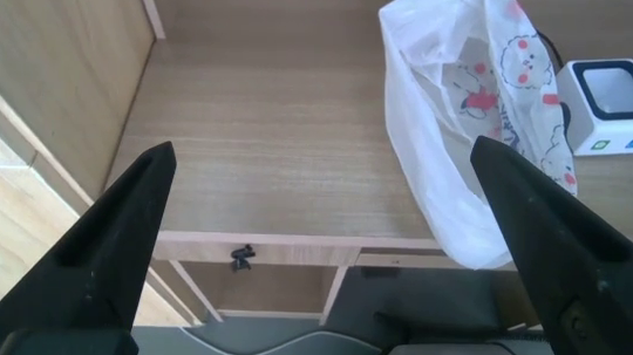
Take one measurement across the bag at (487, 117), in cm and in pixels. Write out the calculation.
Actual size: about 18.7 cm
Edge pixels: (389, 138), (559, 102)
Apparent size = sqrt((559 - 389)^2 + (138 - 102)^2) = 174 px
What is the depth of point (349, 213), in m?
0.43
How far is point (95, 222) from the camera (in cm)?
9.2
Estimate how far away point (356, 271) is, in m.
1.10
